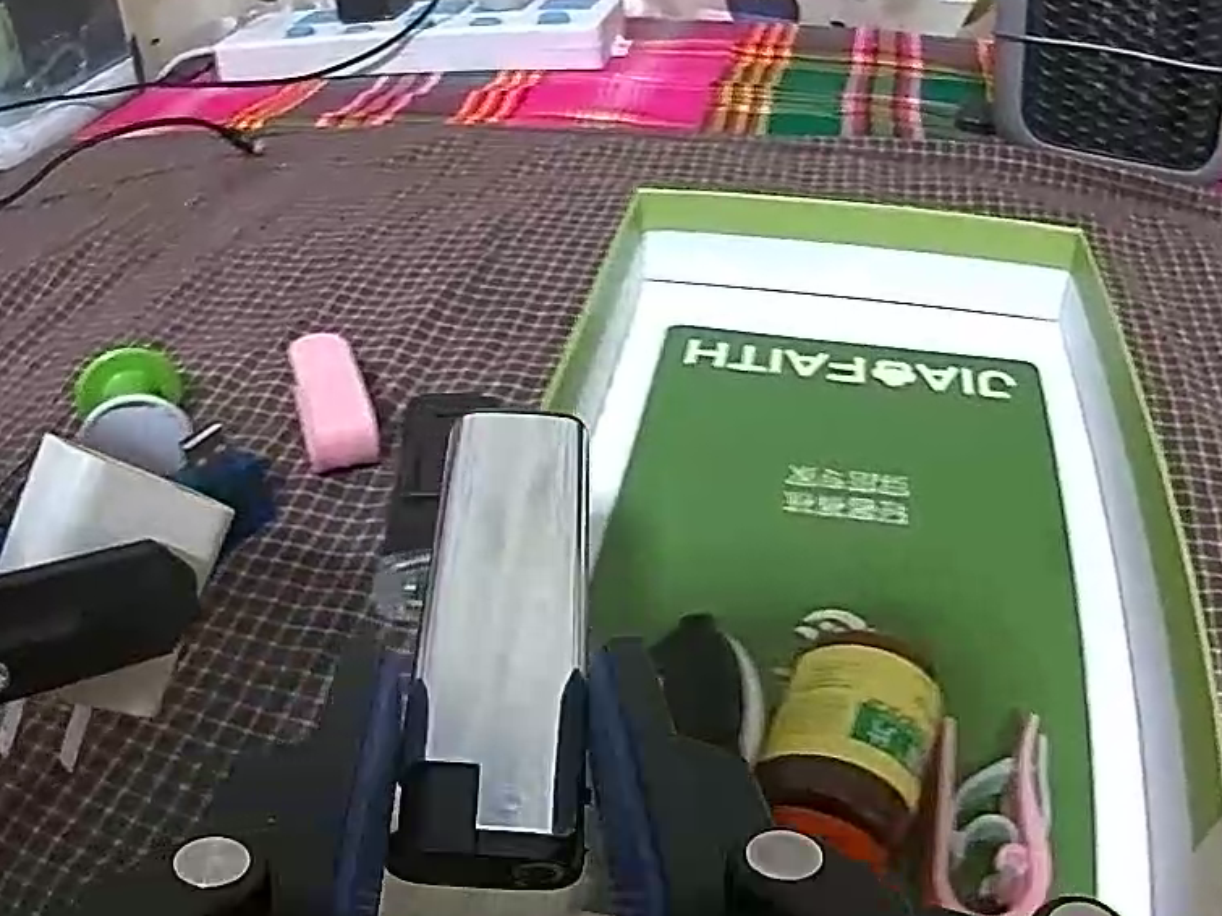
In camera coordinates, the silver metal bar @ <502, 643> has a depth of 12.6 centimeters.
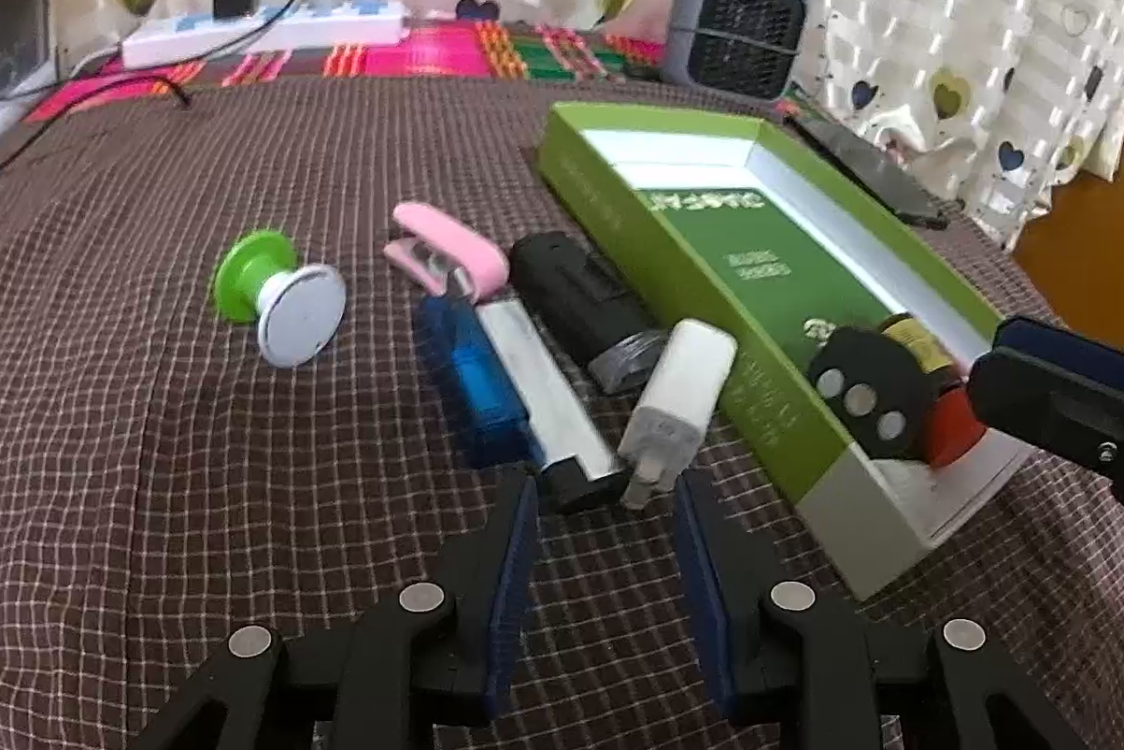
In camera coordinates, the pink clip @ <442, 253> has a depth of 19.0 centimeters.
